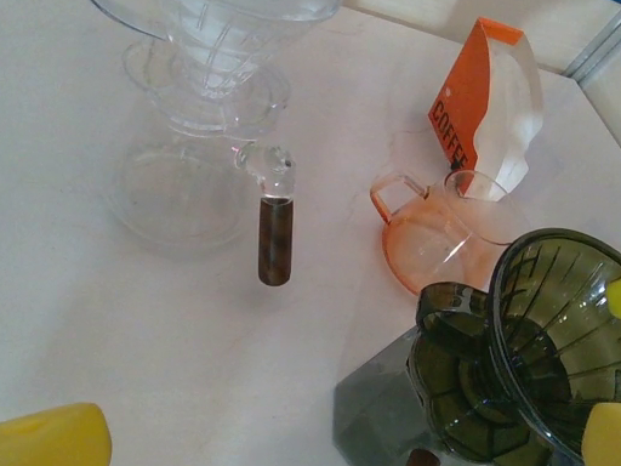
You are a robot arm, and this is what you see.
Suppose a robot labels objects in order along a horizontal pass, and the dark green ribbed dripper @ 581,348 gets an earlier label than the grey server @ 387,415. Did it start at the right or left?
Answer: Right
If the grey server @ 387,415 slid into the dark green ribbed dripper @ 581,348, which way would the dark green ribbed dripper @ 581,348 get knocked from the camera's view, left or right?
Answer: Right
